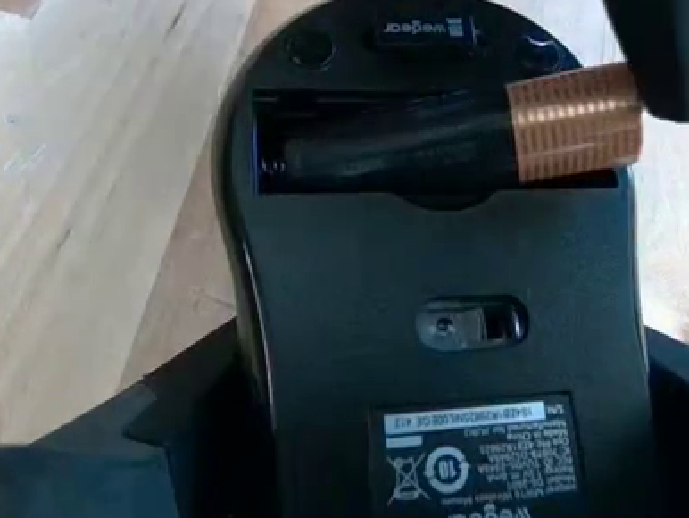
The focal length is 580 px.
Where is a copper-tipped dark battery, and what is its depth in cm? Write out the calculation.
Position in the image: (550, 127)
Endpoints: (445, 96), (462, 190)
Apparent span = sqrt((462 - 445)^2 + (190 - 96)^2) = 96 px
True span: about 1.3 cm
Distance from the camera = focal length * true span / apparent span = 580 * 1.3 / 96 = 7.9 cm
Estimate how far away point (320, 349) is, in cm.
7.0
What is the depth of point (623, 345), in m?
0.074
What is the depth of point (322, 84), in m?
0.083
